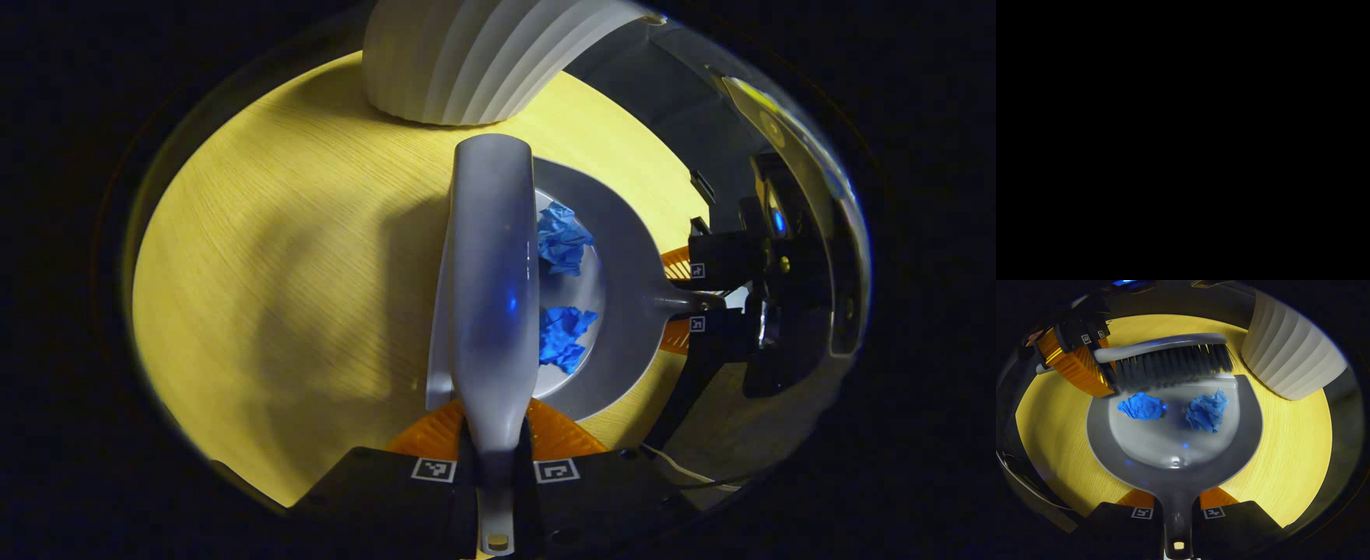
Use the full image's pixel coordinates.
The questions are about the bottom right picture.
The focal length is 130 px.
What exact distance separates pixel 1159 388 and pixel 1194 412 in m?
0.060

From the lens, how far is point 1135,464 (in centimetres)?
12.8

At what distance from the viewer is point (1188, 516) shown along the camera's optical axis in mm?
65

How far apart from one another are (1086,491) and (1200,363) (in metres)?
0.249

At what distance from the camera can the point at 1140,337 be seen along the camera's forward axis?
231mm

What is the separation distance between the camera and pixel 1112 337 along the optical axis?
0.775 ft

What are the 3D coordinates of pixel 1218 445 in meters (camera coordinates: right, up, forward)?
(0.042, -0.035, 0.144)

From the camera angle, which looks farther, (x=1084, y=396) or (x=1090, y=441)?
(x=1084, y=396)

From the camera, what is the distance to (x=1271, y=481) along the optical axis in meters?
0.122

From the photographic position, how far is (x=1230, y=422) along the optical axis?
152mm

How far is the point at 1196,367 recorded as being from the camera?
0.126 metres

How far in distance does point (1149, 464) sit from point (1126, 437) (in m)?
0.048

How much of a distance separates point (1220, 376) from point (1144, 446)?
14.6cm

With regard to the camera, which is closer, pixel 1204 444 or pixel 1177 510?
pixel 1177 510

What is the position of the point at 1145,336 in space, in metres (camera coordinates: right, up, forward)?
(-0.088, 0.234, 0.233)

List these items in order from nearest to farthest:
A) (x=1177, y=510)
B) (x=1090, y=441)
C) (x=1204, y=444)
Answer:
(x=1177, y=510), (x=1090, y=441), (x=1204, y=444)

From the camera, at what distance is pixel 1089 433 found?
0.109 meters
